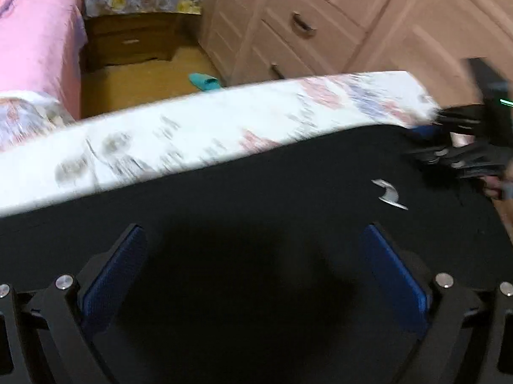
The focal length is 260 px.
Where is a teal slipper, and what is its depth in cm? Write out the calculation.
Position in the image: (206, 81)
Endpoints: (190, 81), (221, 85)
Size in the image = sqrt((221 - 190)^2 + (85 - 81)^2) = 31 px
True size: about 15.4 cm
Distance = focal length * true size / size in the image = 260 * 15.4 / 31 = 129.2 cm
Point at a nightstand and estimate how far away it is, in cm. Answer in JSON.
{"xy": [138, 36], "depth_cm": 107.9}
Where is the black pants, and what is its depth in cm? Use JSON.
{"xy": [240, 214], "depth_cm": 19.3}
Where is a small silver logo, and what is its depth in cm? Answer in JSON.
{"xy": [389, 196], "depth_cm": 24.1}
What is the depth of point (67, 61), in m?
0.50
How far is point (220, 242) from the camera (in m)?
0.18
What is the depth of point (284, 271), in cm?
17.5
